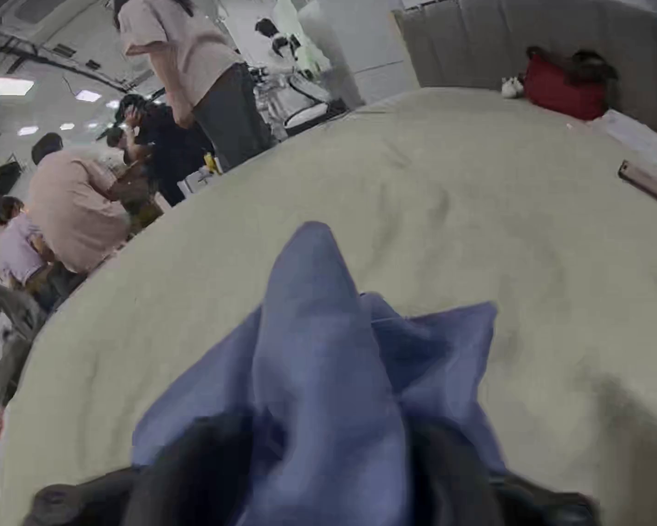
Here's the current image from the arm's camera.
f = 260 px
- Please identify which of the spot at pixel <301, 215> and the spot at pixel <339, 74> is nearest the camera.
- The spot at pixel <301, 215>
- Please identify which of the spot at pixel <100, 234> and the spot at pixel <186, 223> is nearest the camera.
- The spot at pixel <186, 223>
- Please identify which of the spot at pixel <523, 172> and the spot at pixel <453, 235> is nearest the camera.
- The spot at pixel <453, 235>
